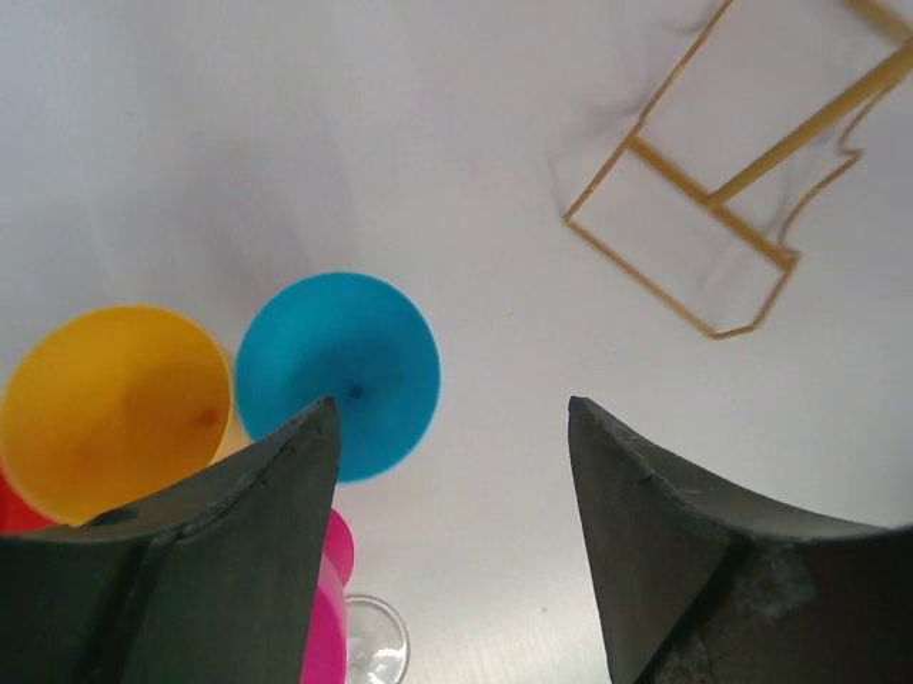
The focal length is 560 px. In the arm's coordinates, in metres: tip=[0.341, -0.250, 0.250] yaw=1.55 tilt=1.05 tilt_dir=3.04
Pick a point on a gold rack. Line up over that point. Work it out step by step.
Gold rack: pixel (886, 77)
Going straight down, the gripper lands at: (427, 421)
Gap right in the image ~ 0.205 m
Gap up in the image ~ 0.153 m
Image right, in the arm's axes = (cos(yaw), sin(yaw)) = (cos(1.55), sin(1.55)) = (0.021, 1.000)
Image up, in the arm's axes = (-sin(yaw), cos(yaw)) = (-1.000, 0.021)
Move = gap right * image right + gap up * image up = 0.205 * (0.021, 1.000) + 0.153 * (-1.000, 0.021) = (-0.149, 0.208) m
New position = tip + move = (0.341, -0.250) + (-0.149, 0.208) = (0.192, -0.042) m
Length of the move = sqrt((-0.149)**2 + 0.208**2) = 0.256 m
Lined up before the move (within 0.02 m)? 0.256 >= 0.02, so no
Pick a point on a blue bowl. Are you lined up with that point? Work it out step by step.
Blue bowl: pixel (340, 335)
Going straight down, the gripper lands at: (427, 421)
Gap right in the image ~ -0.038 m
Gap up in the image ~ 0.038 m
Image right, in the arm's axes = (cos(yaw), sin(yaw)) = (cos(1.55), sin(1.55)) = (0.021, 1.000)
Image up, in the arm's axes = (-sin(yaw), cos(yaw)) = (-1.000, 0.021)
Move = gap right * image right + gap up * image up = -0.038 * (0.021, 1.000) + 0.038 * (-1.000, 0.021) = (-0.039, -0.037) m
New position = tip + move = (0.341, -0.250) + (-0.039, -0.037) = (0.302, -0.287) m
Length of the move = sqrt((-0.039)**2 + (-0.037)**2) = 0.054 m
Lined up (within 0.02 m)? 0.054 >= 0.02, so no
